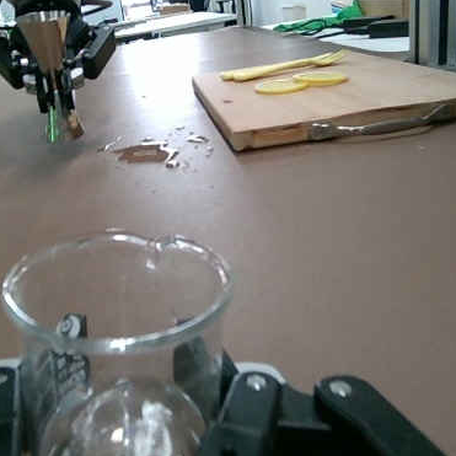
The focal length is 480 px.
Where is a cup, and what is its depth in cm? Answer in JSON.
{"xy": [117, 311], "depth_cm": 16.1}
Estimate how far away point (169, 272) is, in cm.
15.9
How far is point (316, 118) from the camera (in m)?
0.385
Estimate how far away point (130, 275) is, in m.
0.162
